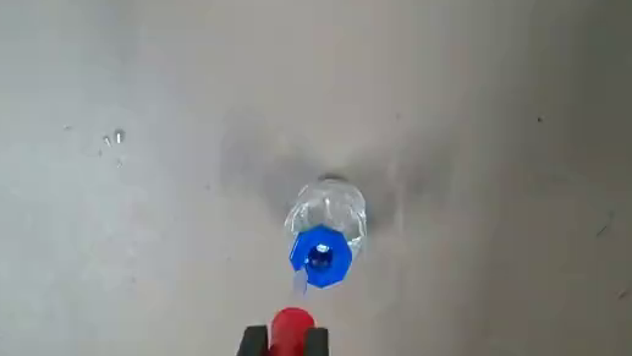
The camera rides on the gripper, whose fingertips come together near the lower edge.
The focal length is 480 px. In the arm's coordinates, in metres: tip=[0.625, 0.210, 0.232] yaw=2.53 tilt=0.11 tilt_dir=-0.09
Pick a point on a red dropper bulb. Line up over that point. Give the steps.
Red dropper bulb: pixel (287, 346)
Where the gripper would land: (288, 350)
Gap right in the picture ≈ 0.001 m
Gap up in the picture ≈ 0.007 m
Picture right, in the arm's axes = (cos(yaw), sin(yaw)) = (cos(2.53), sin(2.53)) = (-0.819, 0.574)
Picture up, in the arm's axes = (-sin(yaw), cos(yaw)) = (-0.574, -0.819)
Move = gap right * picture right + gap up * picture up = 0.001 * (-0.819, 0.574) + 0.007 * (-0.574, -0.819) = (-0.005, -0.005) m
New position = tip + move = (0.625, 0.210) + (-0.005, -0.005) = (0.620, 0.205) m
Length of the move = sqrt((-0.005)^2 + (-0.005)^2) = 0.007 m
Lined up already (within 0.02 m)? 0.007 < 0.02, so yes
